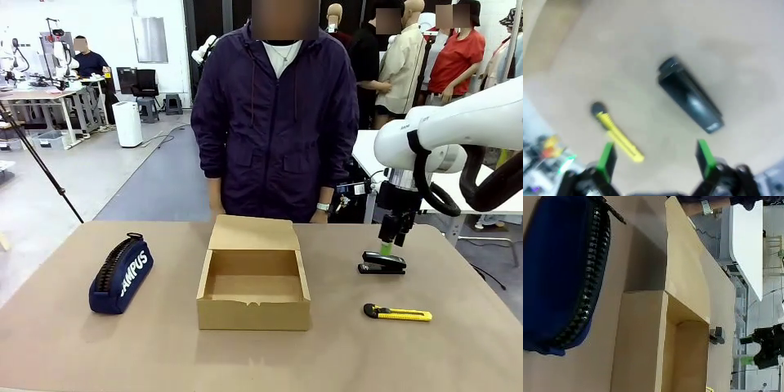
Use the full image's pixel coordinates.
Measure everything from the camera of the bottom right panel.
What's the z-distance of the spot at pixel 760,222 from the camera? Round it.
186 centimeters

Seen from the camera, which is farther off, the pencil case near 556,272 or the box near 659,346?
the box

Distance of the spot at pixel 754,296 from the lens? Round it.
169 centimeters

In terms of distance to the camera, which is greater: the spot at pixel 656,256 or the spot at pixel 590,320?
the spot at pixel 656,256

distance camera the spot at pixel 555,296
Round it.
41 centimeters

